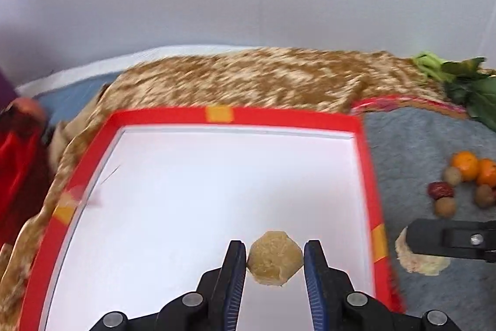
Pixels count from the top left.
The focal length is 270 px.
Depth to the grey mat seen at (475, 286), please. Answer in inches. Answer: 6.8 in
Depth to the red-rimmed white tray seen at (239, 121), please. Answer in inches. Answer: 10.3 in
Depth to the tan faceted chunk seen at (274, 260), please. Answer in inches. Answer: 4.5 in
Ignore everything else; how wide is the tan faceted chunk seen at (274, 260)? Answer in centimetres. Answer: 2.6 cm
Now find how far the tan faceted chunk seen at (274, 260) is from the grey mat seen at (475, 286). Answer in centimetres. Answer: 19.5 cm
